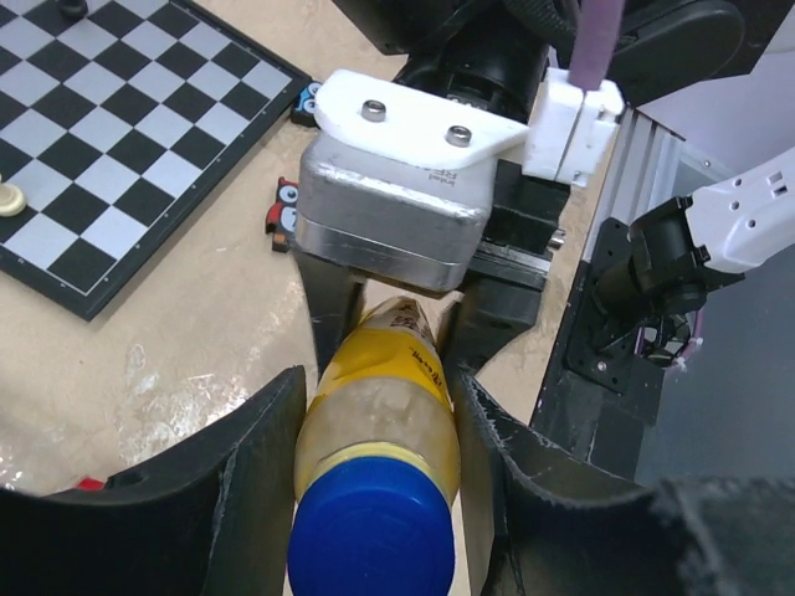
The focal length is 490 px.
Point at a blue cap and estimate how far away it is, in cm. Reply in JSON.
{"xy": [374, 522], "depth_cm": 8.9}
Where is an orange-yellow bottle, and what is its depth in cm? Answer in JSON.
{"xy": [377, 452], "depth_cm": 10.4}
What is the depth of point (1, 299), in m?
0.367
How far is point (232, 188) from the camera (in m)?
0.452
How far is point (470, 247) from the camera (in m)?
0.107
